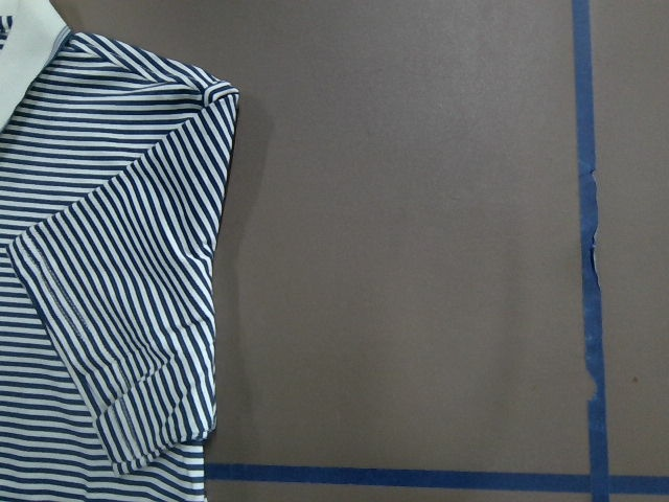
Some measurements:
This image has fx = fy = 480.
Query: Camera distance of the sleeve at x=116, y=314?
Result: The z-distance from the camera to the sleeve at x=116, y=314 is 29.5 centimeters.
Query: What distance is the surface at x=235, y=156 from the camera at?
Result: The estimated depth of the surface at x=235, y=156 from the camera is 30.8 centimeters.
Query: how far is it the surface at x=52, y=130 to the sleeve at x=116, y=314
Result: The direct distance between the surface at x=52, y=130 and the sleeve at x=116, y=314 works out to 13.1 centimeters.
